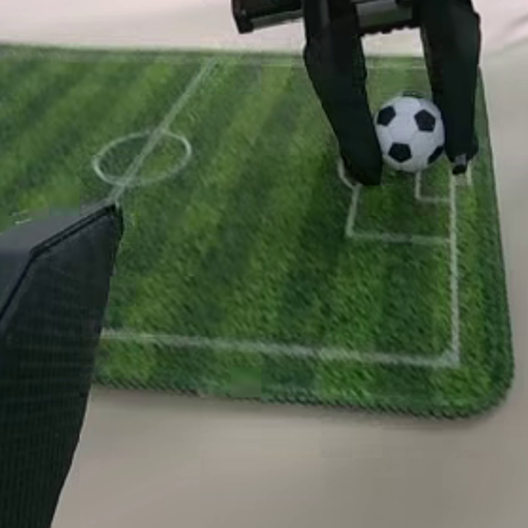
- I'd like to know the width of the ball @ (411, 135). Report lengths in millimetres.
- ~20 millimetres.
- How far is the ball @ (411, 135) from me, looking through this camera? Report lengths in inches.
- ~9.0 inches.
